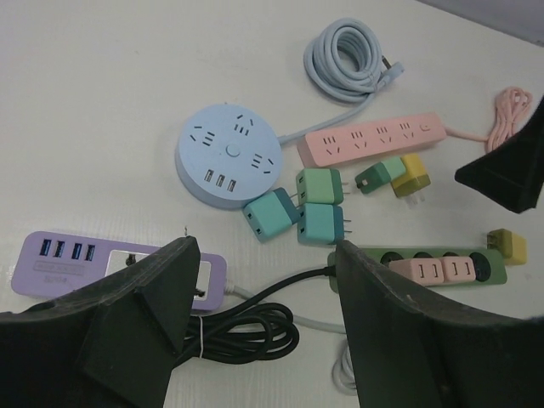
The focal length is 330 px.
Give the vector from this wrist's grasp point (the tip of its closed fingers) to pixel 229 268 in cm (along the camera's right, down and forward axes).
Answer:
(-4.2, 4.4, 18.1)

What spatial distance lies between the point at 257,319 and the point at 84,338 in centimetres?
23.9

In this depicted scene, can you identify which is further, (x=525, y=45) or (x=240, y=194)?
(x=525, y=45)

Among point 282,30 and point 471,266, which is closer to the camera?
point 471,266

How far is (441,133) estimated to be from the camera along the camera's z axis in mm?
465

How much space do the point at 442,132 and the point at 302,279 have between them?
300 mm

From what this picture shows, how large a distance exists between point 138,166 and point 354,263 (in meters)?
0.279

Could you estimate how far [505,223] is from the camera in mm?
499

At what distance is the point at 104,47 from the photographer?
0.351 m

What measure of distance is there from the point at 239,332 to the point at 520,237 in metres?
0.416

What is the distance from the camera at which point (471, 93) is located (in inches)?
22.33

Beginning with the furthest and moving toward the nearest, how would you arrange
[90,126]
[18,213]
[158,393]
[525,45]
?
[525,45], [90,126], [18,213], [158,393]

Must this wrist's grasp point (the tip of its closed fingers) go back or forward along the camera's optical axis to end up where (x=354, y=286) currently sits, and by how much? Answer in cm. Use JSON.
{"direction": "back", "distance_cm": 4.2}

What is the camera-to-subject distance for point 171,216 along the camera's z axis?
1.064 feet

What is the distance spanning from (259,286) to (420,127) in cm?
30.9

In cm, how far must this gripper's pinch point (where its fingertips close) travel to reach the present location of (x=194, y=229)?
19.5

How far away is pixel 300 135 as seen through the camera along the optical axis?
39.1 cm

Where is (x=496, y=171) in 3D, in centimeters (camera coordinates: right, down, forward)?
(20.3, -3.3, 30.2)

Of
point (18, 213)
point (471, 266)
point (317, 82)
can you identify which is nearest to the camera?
point (18, 213)

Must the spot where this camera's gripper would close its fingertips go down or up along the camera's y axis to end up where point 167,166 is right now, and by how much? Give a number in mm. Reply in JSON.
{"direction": "up", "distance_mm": 58}

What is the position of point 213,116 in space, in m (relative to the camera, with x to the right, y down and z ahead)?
(-0.063, -0.093, 0.341)

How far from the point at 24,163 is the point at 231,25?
287 millimetres

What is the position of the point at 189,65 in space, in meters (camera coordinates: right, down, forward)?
(-0.100, -0.164, 0.382)

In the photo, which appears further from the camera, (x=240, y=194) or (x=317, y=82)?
(x=317, y=82)

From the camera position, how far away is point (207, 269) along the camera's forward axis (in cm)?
29.3

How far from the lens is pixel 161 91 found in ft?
1.182

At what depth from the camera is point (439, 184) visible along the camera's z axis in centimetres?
47.2
